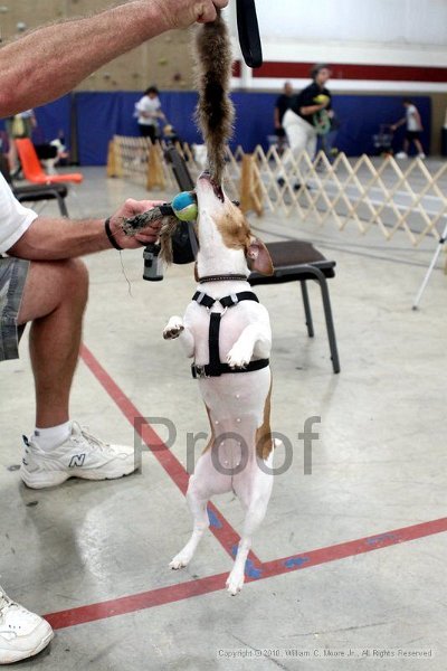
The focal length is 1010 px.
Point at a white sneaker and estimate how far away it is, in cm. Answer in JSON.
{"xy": [75, 460], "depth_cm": 233.2}
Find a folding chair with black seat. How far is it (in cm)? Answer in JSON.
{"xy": [284, 263], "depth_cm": 289.5}
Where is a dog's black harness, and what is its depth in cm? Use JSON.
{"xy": [215, 336], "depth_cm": 165.6}
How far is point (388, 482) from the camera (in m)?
2.313
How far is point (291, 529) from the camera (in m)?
2.135
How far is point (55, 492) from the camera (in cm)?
231.4
